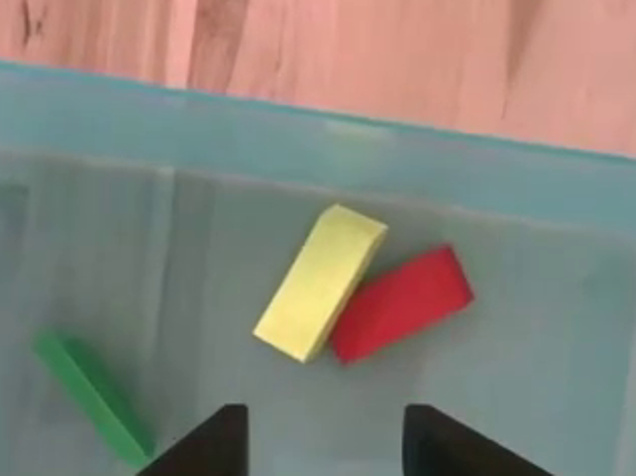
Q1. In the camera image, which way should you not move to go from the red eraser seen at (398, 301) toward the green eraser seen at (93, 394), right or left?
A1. right

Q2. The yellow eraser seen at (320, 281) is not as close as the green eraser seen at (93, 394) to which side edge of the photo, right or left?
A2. left

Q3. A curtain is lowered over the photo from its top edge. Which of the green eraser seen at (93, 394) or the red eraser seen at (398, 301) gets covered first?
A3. the red eraser

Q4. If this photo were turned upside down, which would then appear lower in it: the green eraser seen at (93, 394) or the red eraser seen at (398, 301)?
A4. the red eraser

